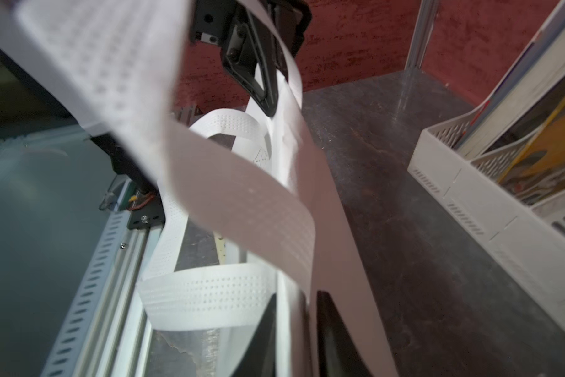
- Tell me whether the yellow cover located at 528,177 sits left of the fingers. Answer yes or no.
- No
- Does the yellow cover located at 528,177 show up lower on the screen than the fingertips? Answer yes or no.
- No.
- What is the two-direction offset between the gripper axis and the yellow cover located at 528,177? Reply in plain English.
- The in-plane displacement from the gripper axis to the yellow cover located at 528,177 amounts to 30.4 cm right and 2.8 cm down.
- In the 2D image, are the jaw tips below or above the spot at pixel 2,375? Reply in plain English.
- The jaw tips appear above the spot at pixel 2,375 in the 2D image.
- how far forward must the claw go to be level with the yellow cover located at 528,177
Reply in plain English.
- Along where the gripper points, the separation between its tips and the yellow cover located at 528,177 is 19.4 cm.
